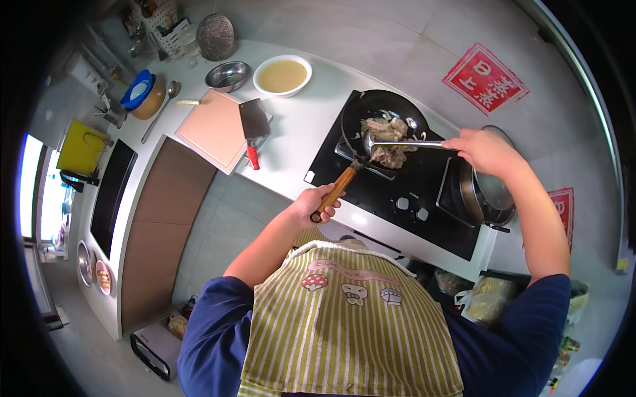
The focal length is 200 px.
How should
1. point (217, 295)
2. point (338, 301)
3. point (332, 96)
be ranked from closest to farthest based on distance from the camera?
point (338, 301)
point (217, 295)
point (332, 96)

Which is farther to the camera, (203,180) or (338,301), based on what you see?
(203,180)

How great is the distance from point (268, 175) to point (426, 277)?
119.6 centimetres

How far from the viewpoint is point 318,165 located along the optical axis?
69.9cm

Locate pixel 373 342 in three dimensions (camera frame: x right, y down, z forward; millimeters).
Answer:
(48, 157, 187)

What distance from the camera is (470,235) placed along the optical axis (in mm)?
708

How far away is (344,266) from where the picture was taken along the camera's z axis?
35.0 cm

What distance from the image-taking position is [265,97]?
0.69 meters

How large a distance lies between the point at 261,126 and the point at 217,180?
995 mm

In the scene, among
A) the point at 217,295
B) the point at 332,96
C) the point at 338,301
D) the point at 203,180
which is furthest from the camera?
the point at 203,180

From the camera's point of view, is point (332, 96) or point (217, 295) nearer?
point (217, 295)

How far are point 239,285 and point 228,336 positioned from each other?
152 millimetres

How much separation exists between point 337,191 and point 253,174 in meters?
0.35

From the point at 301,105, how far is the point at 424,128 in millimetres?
469

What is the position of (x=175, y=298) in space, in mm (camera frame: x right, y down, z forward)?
(-1301, 785, 1186)

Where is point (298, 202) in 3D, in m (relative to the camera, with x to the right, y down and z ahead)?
(-0.072, -0.004, 0.444)

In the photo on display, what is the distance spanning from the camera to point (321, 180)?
71.6 cm

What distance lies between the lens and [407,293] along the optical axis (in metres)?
0.29

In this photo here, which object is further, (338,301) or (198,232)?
(198,232)

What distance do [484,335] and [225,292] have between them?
0.42 meters

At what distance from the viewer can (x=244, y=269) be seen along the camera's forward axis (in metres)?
0.36

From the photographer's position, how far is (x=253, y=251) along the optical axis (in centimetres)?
39.0

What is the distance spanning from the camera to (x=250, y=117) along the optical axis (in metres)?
0.66
